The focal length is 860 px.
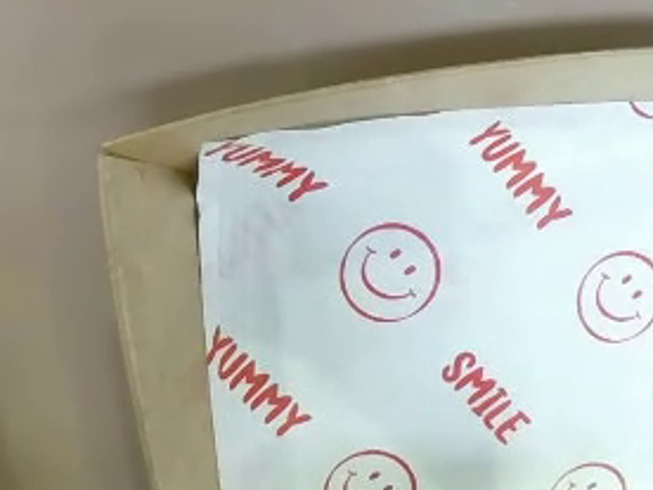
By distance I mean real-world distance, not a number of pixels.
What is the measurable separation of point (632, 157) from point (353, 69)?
2.07 inches

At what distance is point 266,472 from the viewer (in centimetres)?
15.7

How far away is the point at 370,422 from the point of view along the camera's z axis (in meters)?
0.158

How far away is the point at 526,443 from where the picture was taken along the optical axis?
16.1cm

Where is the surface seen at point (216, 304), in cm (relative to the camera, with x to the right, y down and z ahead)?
(-1.9, 1.0, 15.0)

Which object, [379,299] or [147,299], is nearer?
[147,299]

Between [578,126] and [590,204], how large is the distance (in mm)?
15

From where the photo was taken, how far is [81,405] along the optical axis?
0.156m

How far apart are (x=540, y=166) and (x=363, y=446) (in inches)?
2.41

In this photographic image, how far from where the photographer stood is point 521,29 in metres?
0.148

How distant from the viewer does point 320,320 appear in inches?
6.01

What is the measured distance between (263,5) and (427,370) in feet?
0.235

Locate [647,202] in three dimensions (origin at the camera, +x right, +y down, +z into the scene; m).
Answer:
(0.059, -0.008, 0.151)

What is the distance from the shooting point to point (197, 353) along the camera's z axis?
0.148 metres

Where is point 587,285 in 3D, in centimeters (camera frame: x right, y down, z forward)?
(4.9, 0.7, 15.5)

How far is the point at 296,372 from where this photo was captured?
0.506 feet

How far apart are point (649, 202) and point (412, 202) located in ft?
0.146

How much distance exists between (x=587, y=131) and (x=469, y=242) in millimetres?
29

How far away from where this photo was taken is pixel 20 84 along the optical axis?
5.62 inches
